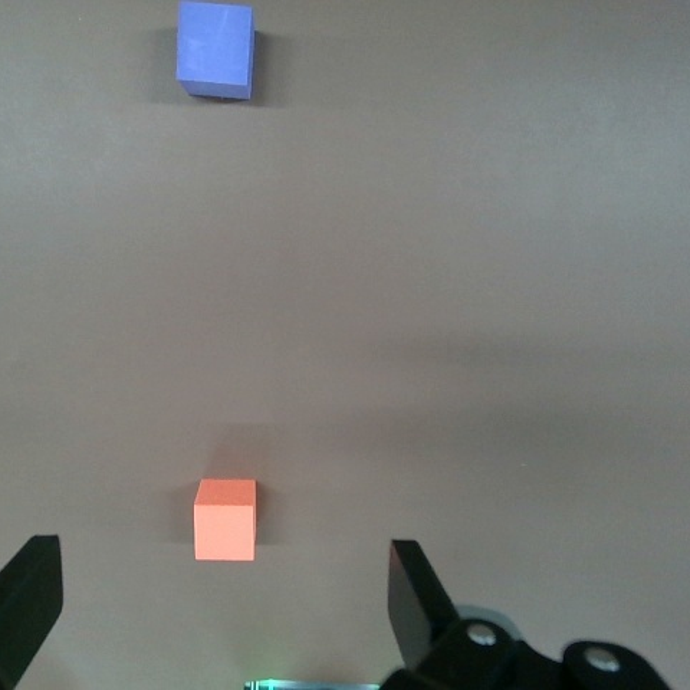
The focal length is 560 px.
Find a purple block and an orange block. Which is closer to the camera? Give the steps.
Purple block: pixel (214, 48), depth ≈ 45.5 cm
Orange block: pixel (226, 519), depth ≈ 56.8 cm
Depths: 45.5 < 56.8
Closer: purple block
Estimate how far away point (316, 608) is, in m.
0.65
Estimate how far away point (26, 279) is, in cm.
56.2
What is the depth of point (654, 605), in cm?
64.6
